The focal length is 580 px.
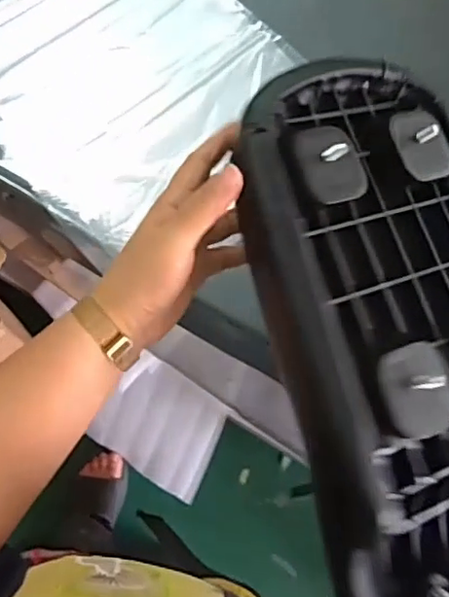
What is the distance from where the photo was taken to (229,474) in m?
1.200

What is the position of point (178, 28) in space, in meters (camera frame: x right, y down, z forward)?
(-0.054, -0.333, 0.670)

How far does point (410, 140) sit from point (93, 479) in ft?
3.403

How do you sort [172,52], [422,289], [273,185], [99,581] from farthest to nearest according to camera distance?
[172,52]
[422,289]
[273,185]
[99,581]

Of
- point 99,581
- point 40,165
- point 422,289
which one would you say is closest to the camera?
point 99,581

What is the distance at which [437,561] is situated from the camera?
44.4 cm

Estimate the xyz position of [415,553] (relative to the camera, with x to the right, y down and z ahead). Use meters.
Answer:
(0.121, 0.162, 0.436)

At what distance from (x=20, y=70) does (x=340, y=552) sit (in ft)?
1.834

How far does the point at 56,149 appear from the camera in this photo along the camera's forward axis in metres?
0.609

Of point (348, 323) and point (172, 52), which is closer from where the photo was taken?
point (348, 323)

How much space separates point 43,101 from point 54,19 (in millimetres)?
111

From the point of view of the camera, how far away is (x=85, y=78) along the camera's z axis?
24.96 inches

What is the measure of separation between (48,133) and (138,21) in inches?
7.38

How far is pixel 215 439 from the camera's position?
3.892 feet

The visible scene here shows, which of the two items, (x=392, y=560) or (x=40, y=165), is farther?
(x=40, y=165)

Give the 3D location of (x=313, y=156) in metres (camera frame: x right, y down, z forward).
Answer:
(0.055, -0.089, 0.360)

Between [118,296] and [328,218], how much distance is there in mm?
141

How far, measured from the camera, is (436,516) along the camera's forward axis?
0.440m

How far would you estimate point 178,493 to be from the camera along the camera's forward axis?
48.14 inches

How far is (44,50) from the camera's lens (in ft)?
2.060

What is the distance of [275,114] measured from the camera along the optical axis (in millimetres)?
360

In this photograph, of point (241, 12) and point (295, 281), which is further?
point (241, 12)

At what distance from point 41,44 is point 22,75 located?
0.154 feet
